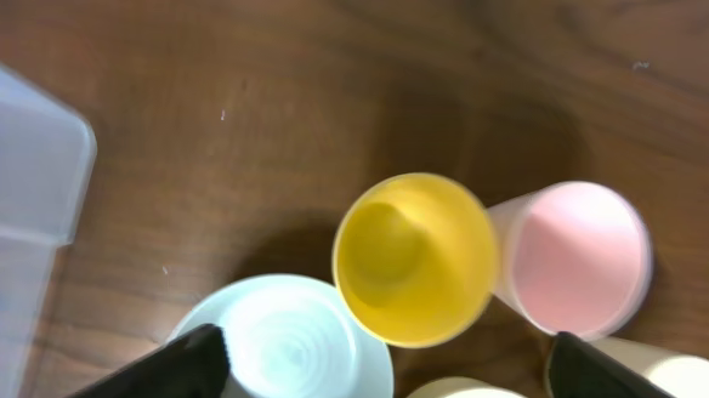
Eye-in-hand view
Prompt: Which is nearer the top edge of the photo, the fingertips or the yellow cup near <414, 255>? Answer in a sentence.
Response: The yellow cup near <414, 255> is closer to the top edge than the fingertips.

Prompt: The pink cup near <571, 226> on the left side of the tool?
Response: no

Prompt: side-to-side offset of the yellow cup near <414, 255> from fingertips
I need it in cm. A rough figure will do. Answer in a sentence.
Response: The side-to-side move that centers the gripper on the yellow cup near <414, 255> is 2cm right.

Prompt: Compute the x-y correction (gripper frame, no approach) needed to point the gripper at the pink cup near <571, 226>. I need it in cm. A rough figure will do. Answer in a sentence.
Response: In the gripper's own frame, pointing the fingers straight at the pink cup near <571, 226> calls for a shift of 10cm right and 2cm down.

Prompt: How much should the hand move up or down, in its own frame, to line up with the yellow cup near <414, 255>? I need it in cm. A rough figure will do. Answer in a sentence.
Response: The TCP, moving up or down in the gripper frame to center on the yellow cup near <414, 255>, needs to go 6cm down.

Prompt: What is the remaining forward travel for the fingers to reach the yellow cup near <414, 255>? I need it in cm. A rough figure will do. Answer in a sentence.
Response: In the gripper's forward direction, the gap from the tips to the yellow cup near <414, 255> measures 15cm.

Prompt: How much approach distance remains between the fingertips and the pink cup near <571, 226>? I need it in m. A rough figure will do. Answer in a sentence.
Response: Depth-wise, along the approach, the pink cup near <571, 226> lies in front of the fingers by 0.12m.

